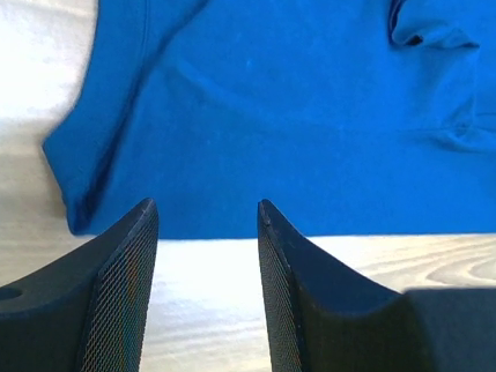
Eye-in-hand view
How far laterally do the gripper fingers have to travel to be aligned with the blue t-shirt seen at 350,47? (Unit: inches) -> right: 3.3 in
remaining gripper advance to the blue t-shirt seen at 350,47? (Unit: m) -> around 0.142 m
